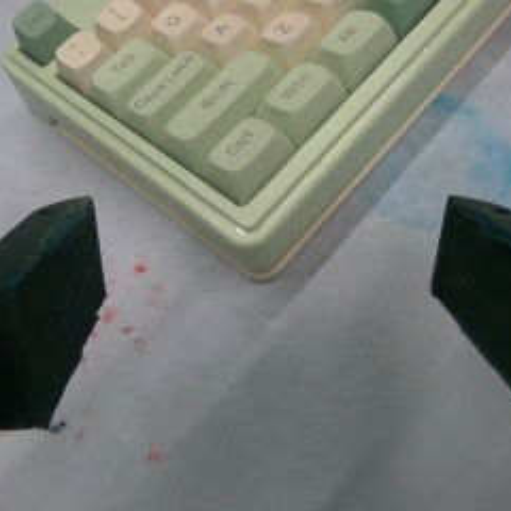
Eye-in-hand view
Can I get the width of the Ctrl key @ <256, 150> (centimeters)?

2.2cm

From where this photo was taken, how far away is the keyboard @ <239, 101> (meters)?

0.133m

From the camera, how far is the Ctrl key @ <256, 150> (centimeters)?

12.3cm

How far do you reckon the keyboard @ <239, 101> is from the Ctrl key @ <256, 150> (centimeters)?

2.0cm

